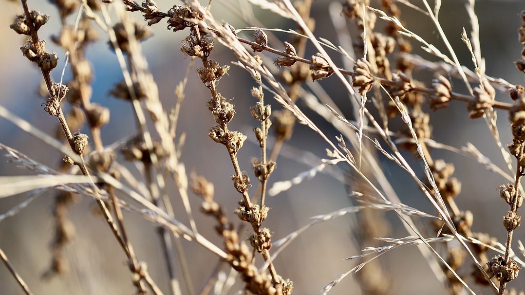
How far away from the viewer does the dried herb sprig at x=520, y=133 sit?
a: 128 cm
b: 41 cm
c: 73 cm
b

How far is the dried plant stem at x=235, y=161 from me, looking through this camera?
a: 44 cm
b: 10 cm
c: 21 cm
a

